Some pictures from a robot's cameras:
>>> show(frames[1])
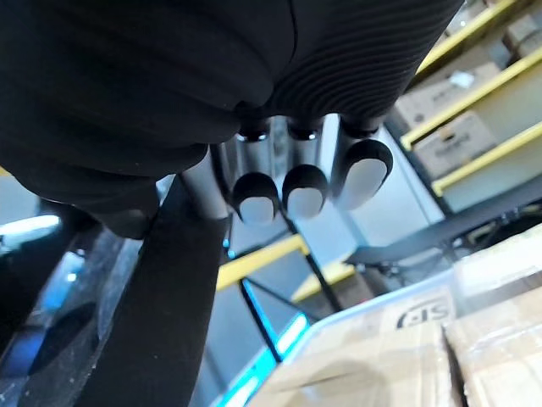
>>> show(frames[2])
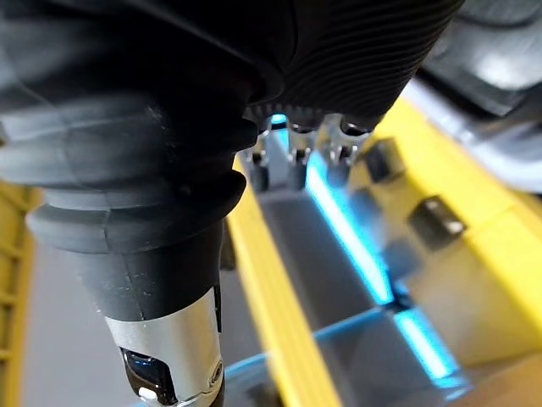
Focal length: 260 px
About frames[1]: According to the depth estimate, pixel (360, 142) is 0.10 metres from the camera.
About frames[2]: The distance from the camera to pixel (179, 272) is 0.07 metres.
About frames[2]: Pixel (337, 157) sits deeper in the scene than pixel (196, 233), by 0.09 metres.
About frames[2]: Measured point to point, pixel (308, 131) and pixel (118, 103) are 0.12 metres apart.
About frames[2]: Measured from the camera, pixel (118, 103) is 0.05 metres away.
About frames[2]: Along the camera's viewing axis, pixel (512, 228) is 0.47 metres out.
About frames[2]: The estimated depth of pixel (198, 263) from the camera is 0.07 metres.
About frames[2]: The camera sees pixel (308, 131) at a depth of 0.15 metres.
